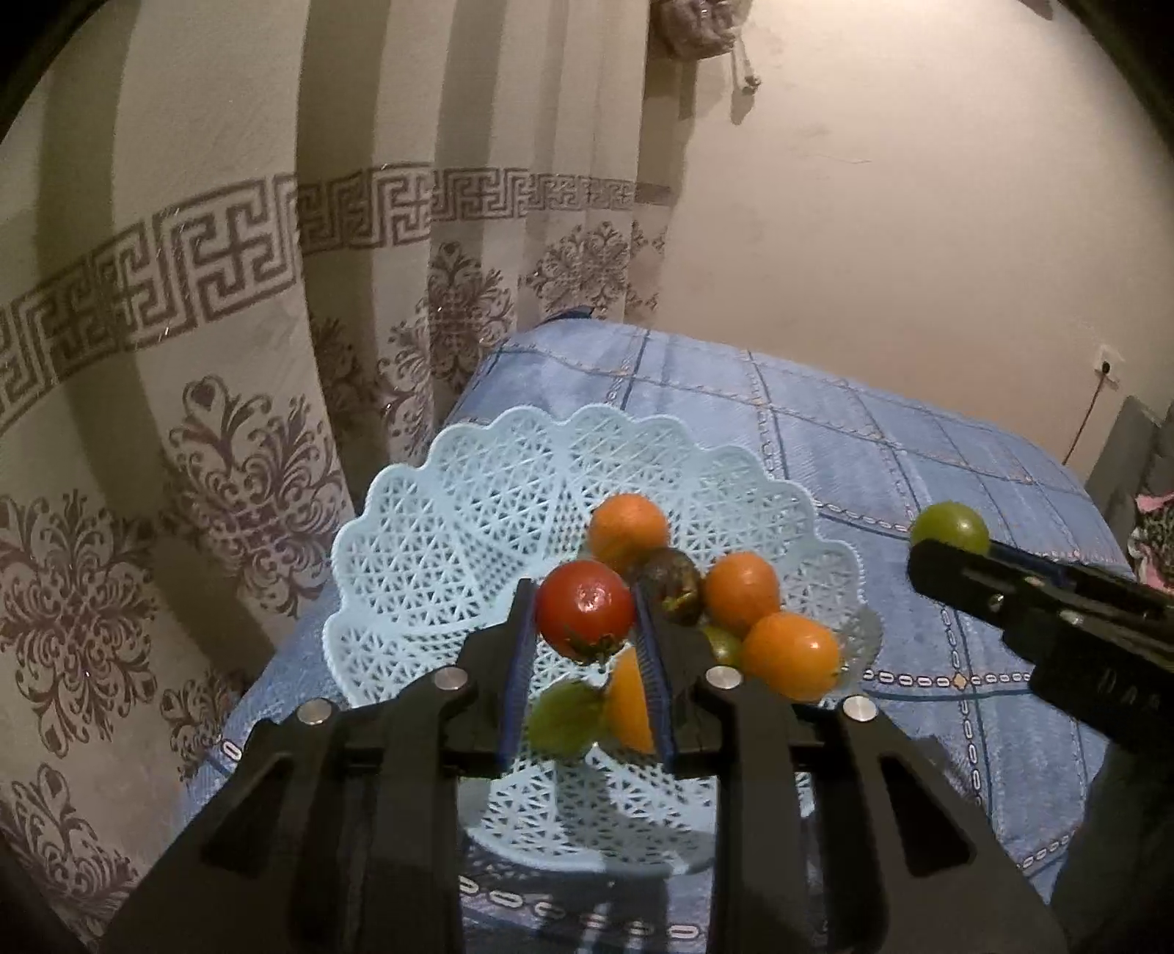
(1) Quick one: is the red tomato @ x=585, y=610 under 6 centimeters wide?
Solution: Yes.
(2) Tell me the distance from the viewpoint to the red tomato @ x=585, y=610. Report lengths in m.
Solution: 0.106
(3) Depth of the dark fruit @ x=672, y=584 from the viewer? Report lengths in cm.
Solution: 18.4
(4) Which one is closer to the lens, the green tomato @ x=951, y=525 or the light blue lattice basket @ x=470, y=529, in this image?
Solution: green tomato
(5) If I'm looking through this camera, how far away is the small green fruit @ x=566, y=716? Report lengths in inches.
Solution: 5.5
